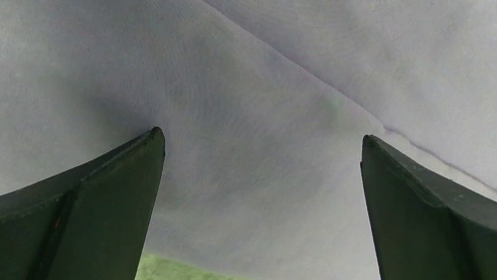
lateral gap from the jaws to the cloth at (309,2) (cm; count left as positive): -1.8
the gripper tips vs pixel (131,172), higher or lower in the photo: higher
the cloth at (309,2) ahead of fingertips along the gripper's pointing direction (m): 0.047
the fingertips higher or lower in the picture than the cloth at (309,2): lower
